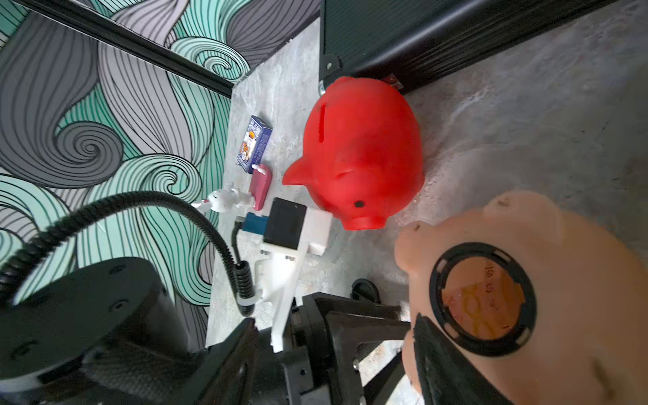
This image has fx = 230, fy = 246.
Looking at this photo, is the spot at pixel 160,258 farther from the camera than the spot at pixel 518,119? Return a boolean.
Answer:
true
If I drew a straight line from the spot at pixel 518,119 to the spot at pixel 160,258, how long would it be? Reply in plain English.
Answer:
The spot at pixel 518,119 and the spot at pixel 160,258 are 25.8 inches apart.
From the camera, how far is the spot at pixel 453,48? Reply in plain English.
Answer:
The distance from the camera to the spot at pixel 453,48 is 6.9 inches.
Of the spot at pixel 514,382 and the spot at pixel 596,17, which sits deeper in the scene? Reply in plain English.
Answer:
Checking the spot at pixel 514,382 against the spot at pixel 596,17, the farther from the camera turns out to be the spot at pixel 596,17.
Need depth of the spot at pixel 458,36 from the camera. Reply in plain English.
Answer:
Seen from the camera, the spot at pixel 458,36 lies at a depth of 6.5 inches.
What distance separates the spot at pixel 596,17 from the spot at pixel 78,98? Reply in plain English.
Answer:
A straight line from the spot at pixel 596,17 to the spot at pixel 78,98 would be 28.4 inches long.
